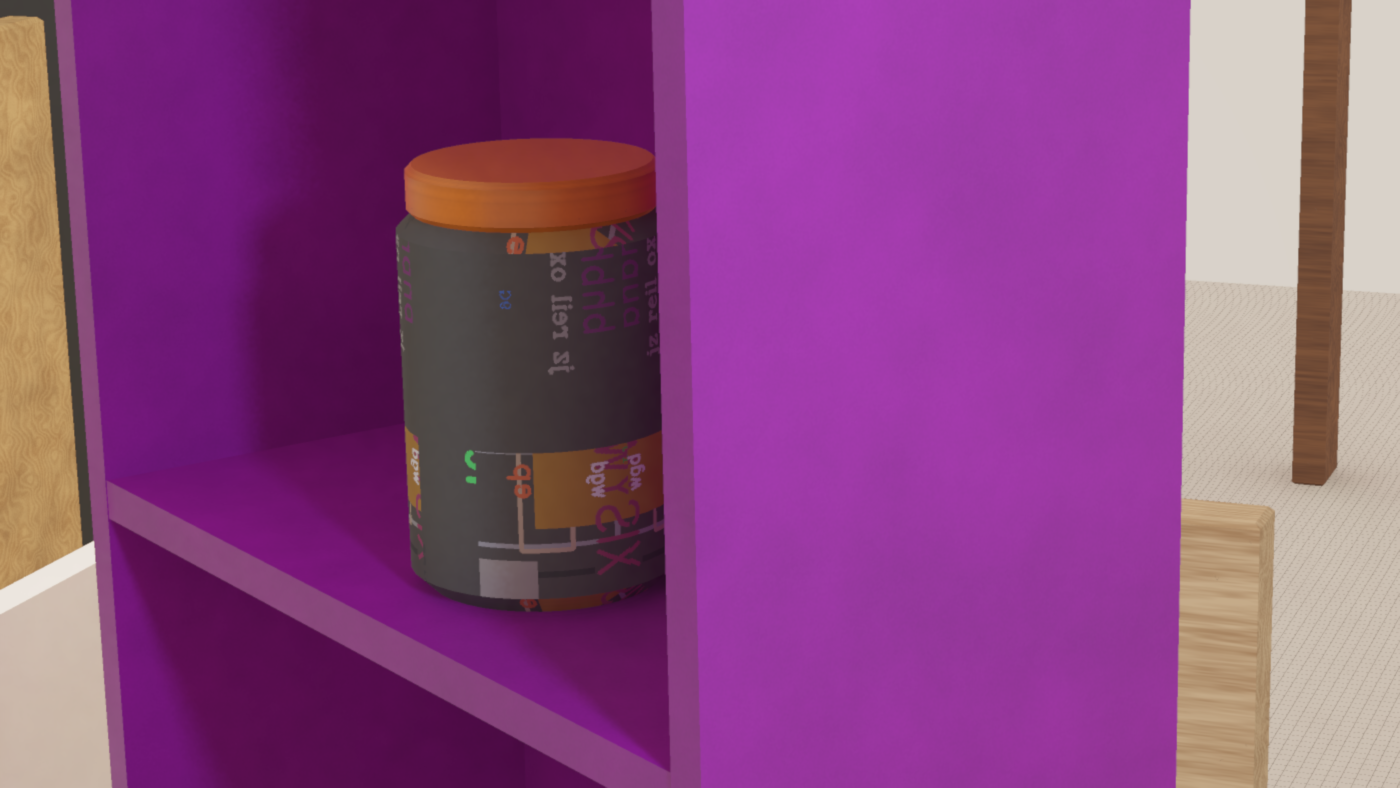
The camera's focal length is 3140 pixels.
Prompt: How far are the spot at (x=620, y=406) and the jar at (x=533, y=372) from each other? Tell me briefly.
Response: Roughly 3.0cm in a straight line.

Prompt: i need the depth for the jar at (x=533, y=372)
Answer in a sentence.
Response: It's 92.2cm away.

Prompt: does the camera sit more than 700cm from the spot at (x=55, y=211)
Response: No.

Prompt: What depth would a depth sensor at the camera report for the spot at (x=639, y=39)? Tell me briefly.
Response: 107.4cm.

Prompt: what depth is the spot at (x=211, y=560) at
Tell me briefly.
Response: 103.4cm.

